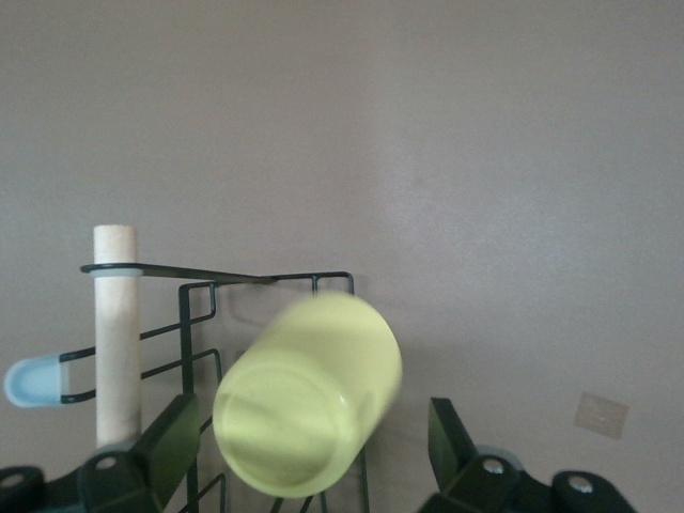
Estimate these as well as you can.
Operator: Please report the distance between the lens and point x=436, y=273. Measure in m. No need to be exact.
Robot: Approximately 0.29 m
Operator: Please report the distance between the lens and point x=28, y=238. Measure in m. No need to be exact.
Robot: Approximately 0.34 m
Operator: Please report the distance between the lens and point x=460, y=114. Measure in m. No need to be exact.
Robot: Approximately 0.30 m
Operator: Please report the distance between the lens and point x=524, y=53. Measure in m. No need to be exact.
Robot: Approximately 0.30 m
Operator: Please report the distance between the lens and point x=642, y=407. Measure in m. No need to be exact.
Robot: Approximately 0.27 m
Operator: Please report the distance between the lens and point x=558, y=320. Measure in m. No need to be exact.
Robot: Approximately 0.28 m
